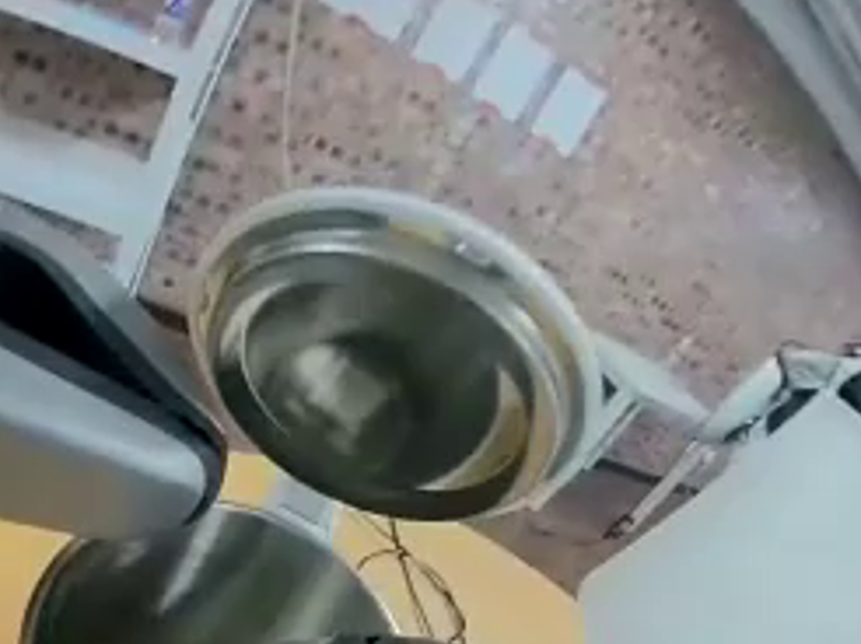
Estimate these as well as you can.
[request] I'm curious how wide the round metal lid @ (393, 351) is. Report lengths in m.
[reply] 0.121 metres or so.
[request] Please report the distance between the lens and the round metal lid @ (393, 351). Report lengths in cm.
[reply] Somewhere near 15.2 centimetres.
